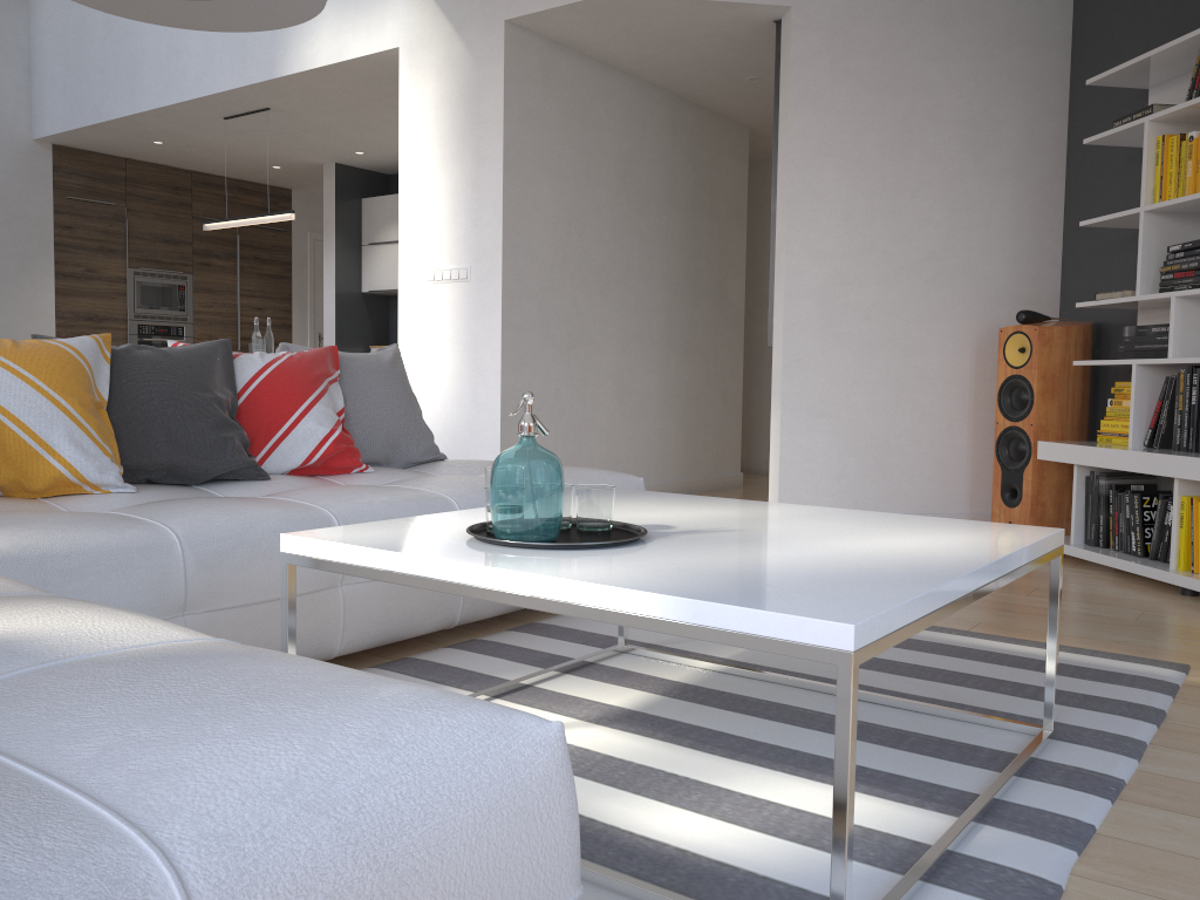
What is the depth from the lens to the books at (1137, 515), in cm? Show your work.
Edges: (1136, 483), (1136, 554)
Physical size across the line of sight ~ 28.9 cm
Size in the image = 554 - 483 = 71 px
Focal length ~ 1040 px
Depth = focal length * physical size / size in the image = 1040 * 28.9 / 71 = 423.3 cm
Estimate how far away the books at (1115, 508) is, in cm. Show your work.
Edges: (1121, 471), (1121, 551)
Physical size across the line of sight ~ 33.2 cm
Size in the image = 551 - 471 = 80 px
Depth = focal length * physical size / size in the image = 1040 * 33.2 / 80 = 431.6 cm
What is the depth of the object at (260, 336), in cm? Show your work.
Edges: (269, 317), (269, 353)
Physical size across the line of sight ~ 23.7 cm
Size in the image = 353 - 317 = 36 px
Depth = focal length * physical size / size in the image = 1040 * 23.7 / 36 = 684.7 cm
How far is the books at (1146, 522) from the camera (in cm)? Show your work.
Edges: (1150, 486), (1139, 556)
Physical size across the line of sight ~ 27.9 cm
Size in the image = sqrt((1150 - 1139)**2 + (556 - 486)**2) = 71 px
Depth = focal length * physical size / size in the image = 1040 * 27.9 / 71 = 408.7 cm
